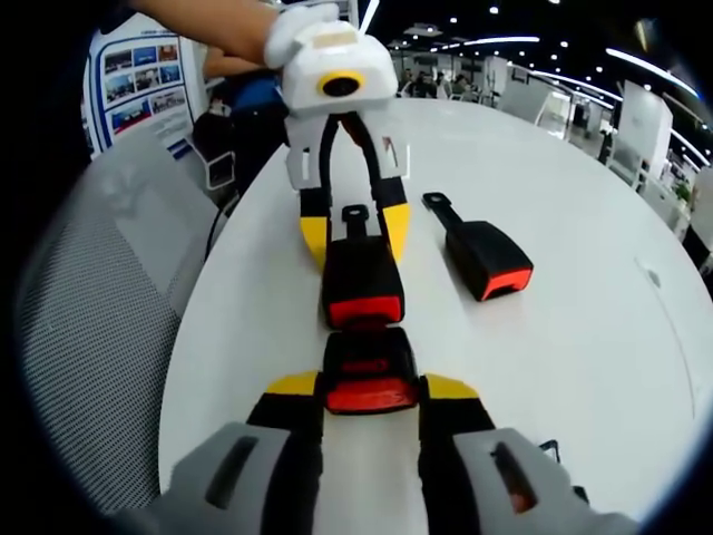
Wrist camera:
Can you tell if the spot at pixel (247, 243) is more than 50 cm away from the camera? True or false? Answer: False
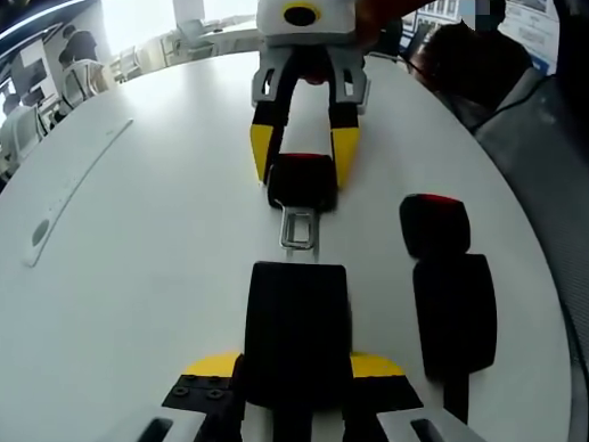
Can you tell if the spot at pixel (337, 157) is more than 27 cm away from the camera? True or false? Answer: False
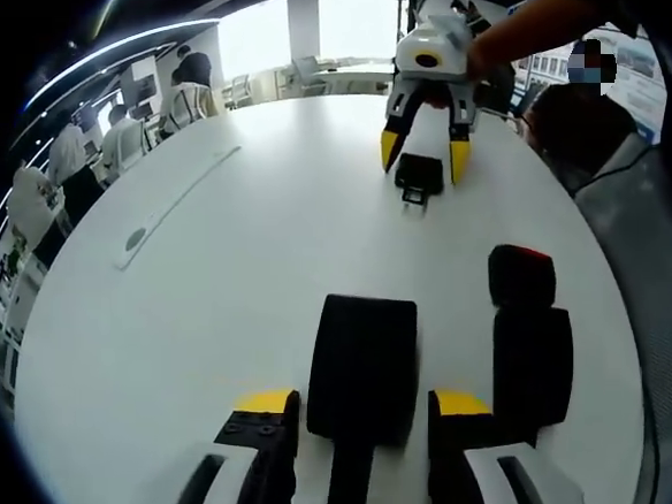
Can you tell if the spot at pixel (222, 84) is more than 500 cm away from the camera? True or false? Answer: False
